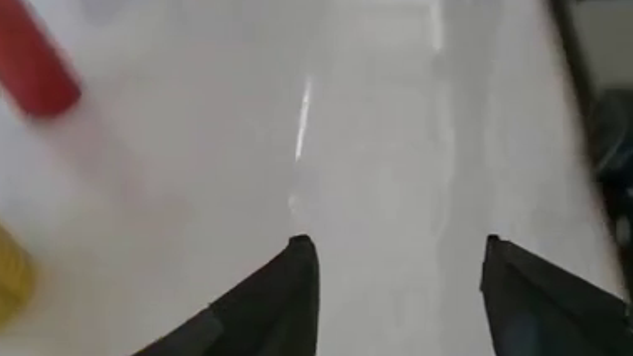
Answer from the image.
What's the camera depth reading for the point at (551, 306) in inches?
2.9 inches.
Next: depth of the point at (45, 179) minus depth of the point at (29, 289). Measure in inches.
2.2 inches.
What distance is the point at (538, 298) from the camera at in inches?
3.1 inches.
